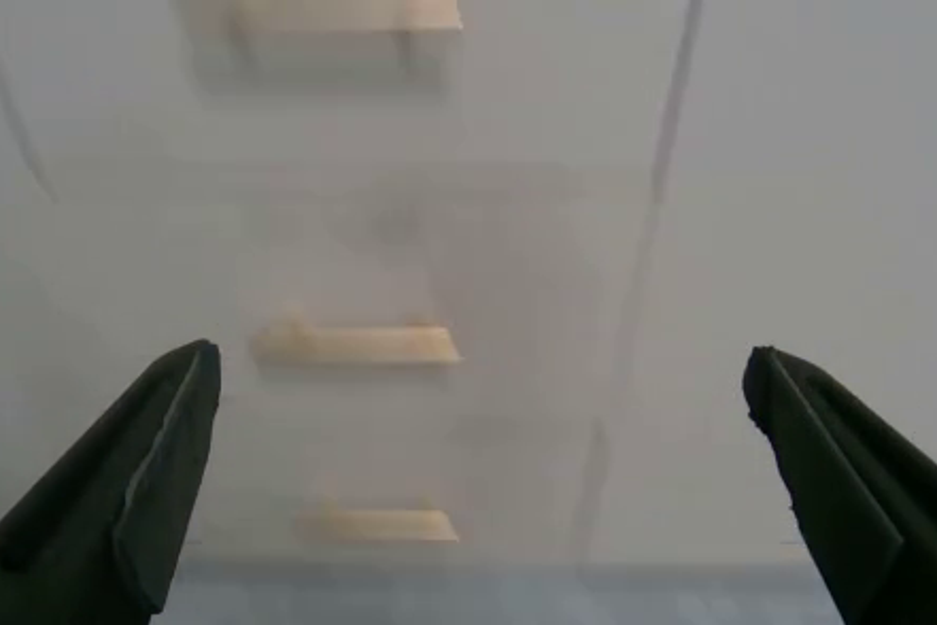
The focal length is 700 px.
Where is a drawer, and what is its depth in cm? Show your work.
Pixel: (139, 117)
Edge pixels: (11, 100), (661, 100)
Size in pixels = 661 − 11 = 650 px
Physical size ≈ 39.6 cm
Distance from the camera = focal length × physical size ÷ size in pixels = 700 × 39.6 ÷ 650 = 42.6 cm
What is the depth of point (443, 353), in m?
0.563
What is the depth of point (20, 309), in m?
0.534
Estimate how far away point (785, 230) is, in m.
0.485
